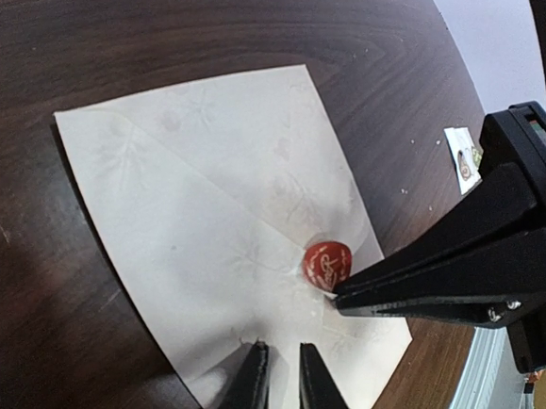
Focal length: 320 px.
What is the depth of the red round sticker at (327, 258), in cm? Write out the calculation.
True span ≈ 1.8 cm
Edges: (327, 241), (327, 290)
Span in the image = 290 - 241 = 49 px
Distance = focal length × true span / span in the image = 320 × 1.8 / 49 = 11.8 cm
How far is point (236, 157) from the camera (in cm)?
10.6
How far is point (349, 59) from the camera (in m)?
0.177
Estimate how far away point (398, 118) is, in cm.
20.5
